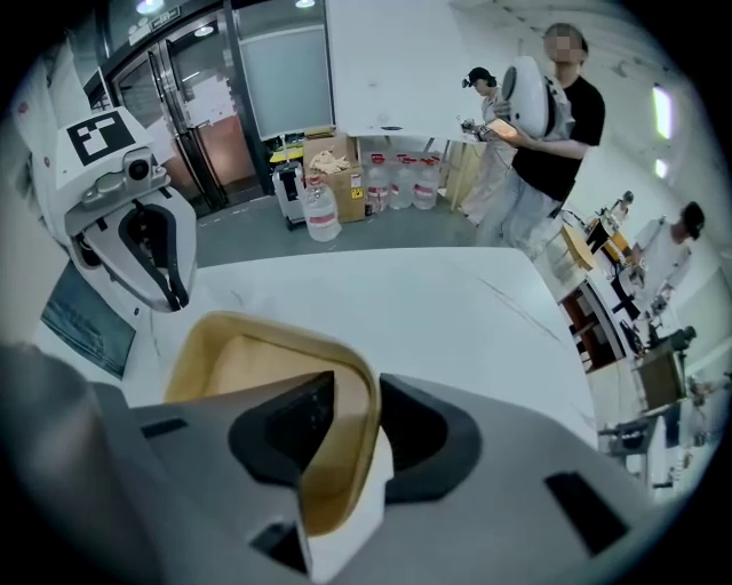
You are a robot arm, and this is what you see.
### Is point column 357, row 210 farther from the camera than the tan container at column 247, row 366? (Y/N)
Y

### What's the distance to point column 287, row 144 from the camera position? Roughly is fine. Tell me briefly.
Measured from the camera, point column 287, row 144 is 165 cm away.

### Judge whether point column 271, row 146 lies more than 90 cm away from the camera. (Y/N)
Y

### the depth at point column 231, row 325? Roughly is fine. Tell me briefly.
Point column 231, row 325 is at a depth of 12 cm.

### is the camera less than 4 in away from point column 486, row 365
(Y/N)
N

